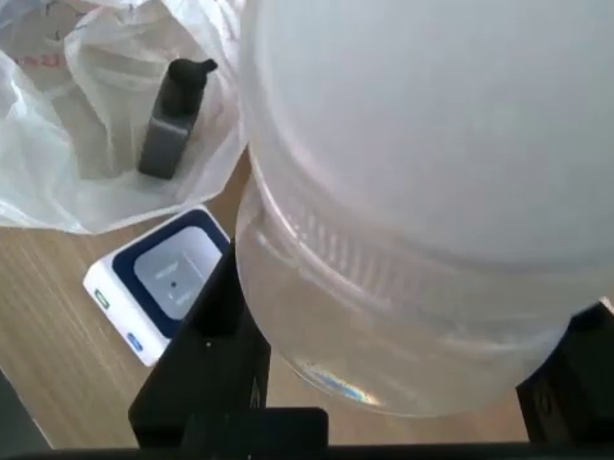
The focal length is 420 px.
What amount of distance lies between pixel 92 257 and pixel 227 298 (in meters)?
0.36

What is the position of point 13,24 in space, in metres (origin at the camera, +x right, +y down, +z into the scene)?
(-0.276, -0.194, 0.413)

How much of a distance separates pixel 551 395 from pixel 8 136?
0.39 meters

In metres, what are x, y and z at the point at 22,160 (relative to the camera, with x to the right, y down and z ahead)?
(-0.215, -0.053, 0.332)

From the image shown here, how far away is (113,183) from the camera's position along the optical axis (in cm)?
39.6

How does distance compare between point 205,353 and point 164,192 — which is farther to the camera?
point 164,192

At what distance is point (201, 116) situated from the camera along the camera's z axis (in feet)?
1.30

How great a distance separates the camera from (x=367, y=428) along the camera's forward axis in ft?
1.53

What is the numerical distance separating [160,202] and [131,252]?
0.159 ft

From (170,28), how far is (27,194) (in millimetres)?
220

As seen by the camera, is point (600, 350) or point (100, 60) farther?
point (100, 60)

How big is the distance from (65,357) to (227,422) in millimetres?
372

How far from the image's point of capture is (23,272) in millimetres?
376

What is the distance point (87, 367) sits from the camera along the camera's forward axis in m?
0.38

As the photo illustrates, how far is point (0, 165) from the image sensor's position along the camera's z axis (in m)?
0.33

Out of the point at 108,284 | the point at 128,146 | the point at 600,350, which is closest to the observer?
the point at 600,350

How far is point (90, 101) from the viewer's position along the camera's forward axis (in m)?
0.44

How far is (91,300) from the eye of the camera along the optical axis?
0.39 meters

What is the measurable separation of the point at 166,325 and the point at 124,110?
9.42 inches

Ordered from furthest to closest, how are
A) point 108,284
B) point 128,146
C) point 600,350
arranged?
point 128,146, point 108,284, point 600,350

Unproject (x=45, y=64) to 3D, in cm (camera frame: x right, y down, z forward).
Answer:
(-25.8, -16.5, 43.1)

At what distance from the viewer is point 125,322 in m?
0.36
